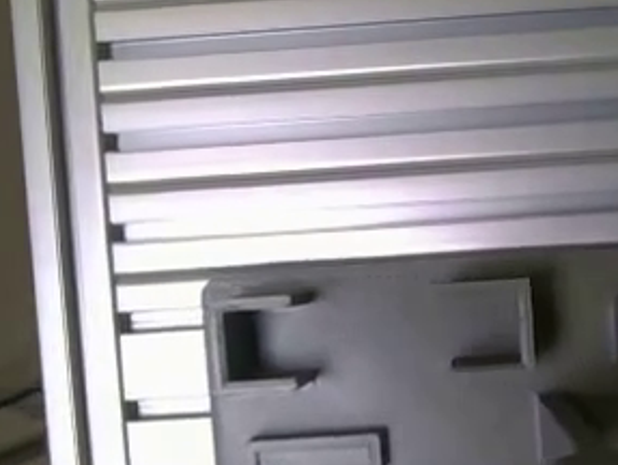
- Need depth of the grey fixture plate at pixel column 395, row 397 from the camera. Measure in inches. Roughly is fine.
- It's roughly 14 inches from the lens.
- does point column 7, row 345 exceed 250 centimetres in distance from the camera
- no
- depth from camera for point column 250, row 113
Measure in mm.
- Its depth is about 385 millimetres.
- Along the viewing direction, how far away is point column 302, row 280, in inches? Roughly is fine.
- Roughly 15 inches.
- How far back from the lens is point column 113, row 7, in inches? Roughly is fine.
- Around 16 inches.
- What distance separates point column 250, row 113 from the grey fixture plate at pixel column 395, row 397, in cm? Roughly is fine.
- They're about 14 centimetres apart.
